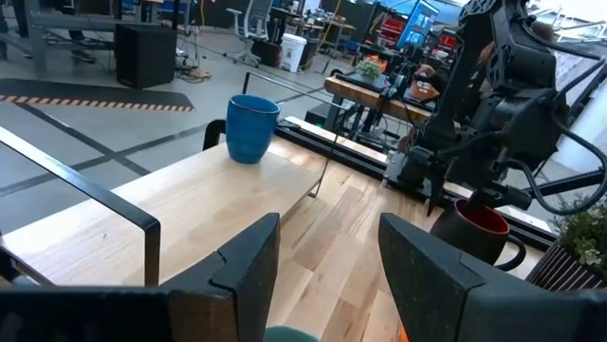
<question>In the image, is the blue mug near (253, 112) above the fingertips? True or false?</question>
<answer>True.</answer>
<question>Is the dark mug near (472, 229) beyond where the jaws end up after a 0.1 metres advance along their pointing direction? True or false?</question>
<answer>True.</answer>
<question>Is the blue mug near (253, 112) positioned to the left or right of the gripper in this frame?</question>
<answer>Measured against the claw, the blue mug near (253, 112) lies left.</answer>
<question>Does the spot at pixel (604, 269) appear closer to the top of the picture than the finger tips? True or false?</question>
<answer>False.</answer>
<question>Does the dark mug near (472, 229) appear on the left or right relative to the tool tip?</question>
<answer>The side of the gripper that the dark mug near (472, 229) is on is the right.</answer>
